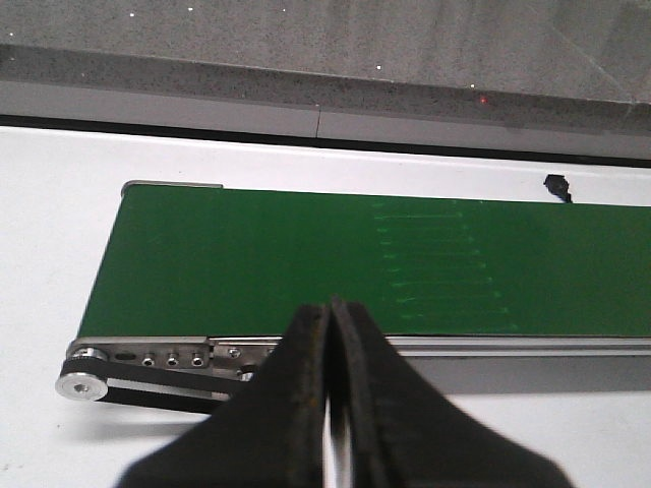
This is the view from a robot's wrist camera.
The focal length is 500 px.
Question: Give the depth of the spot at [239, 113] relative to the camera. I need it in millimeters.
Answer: Close to 582 millimeters.

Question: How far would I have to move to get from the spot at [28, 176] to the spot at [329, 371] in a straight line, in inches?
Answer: Roughly 19.6 inches in a straight line.

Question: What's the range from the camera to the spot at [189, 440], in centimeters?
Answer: Maybe 6.4 centimeters.

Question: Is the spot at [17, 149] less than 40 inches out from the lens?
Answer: yes

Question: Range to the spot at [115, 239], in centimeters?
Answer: It's about 36.1 centimeters away.

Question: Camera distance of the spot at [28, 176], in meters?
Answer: Maybe 0.503 meters.

